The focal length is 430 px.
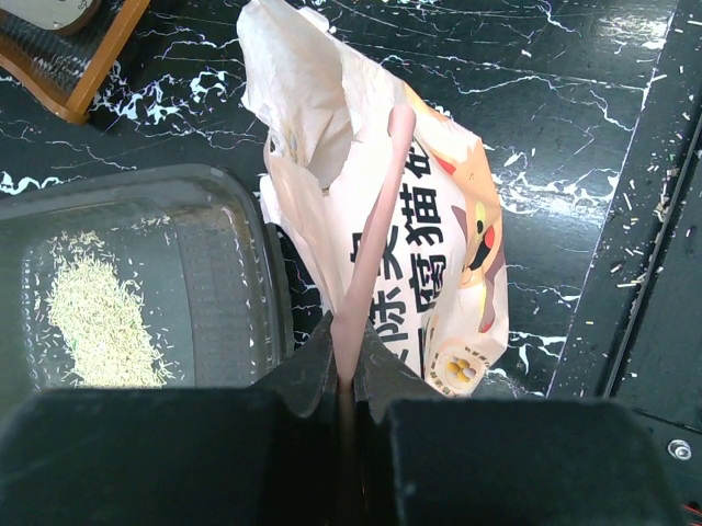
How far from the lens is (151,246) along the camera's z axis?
428mm

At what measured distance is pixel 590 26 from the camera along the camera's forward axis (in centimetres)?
31.9

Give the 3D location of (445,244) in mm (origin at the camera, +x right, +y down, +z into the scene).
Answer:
(45, -11, 207)

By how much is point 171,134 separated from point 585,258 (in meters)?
0.399

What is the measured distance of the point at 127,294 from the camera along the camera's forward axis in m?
0.437

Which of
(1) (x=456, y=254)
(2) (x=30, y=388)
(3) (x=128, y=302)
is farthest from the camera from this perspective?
(2) (x=30, y=388)

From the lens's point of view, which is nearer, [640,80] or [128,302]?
[640,80]

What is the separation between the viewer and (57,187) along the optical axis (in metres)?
0.361

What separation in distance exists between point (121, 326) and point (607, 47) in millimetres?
497

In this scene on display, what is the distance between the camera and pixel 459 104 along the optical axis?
1.144 ft

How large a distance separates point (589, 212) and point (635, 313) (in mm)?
84

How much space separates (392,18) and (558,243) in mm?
234

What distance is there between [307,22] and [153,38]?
0.348 meters

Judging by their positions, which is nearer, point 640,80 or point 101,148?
point 640,80

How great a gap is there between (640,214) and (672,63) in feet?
0.364

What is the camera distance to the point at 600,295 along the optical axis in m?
0.326

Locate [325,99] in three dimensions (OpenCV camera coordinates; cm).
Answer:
(-1.1, -7.0, 17.8)

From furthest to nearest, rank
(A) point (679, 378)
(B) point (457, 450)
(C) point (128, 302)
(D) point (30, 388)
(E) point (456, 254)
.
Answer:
(D) point (30, 388) > (C) point (128, 302) > (A) point (679, 378) > (E) point (456, 254) > (B) point (457, 450)

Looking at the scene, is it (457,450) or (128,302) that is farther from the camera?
(128,302)

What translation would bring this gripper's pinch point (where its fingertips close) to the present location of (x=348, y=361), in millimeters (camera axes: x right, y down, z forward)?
(1, 5, -41)

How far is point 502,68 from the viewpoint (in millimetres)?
338

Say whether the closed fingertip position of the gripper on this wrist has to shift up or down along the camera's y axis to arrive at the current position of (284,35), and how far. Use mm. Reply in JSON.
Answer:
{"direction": "up", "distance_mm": 115}

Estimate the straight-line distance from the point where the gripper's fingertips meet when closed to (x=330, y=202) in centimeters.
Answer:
4.5

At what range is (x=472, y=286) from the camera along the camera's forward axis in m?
0.252

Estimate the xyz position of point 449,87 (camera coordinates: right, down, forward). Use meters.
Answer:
(0.079, -0.148, 0.350)

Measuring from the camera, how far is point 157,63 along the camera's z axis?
1.428ft

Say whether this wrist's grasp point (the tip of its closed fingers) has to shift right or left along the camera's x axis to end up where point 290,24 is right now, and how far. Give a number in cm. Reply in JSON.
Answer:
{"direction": "left", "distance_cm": 2.4}
